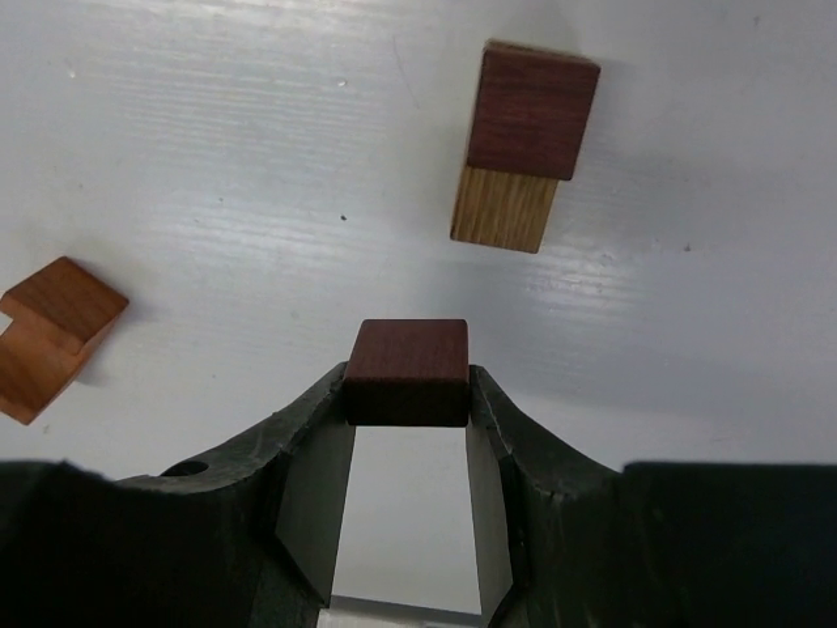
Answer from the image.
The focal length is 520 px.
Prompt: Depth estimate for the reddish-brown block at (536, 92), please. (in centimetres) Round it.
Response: 13 cm

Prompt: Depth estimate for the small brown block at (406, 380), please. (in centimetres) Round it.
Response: 12 cm

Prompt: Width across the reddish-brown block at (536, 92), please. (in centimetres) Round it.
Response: 3 cm

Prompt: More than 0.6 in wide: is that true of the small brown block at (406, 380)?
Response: Yes

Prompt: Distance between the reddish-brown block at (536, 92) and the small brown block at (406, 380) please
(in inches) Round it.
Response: 3 in

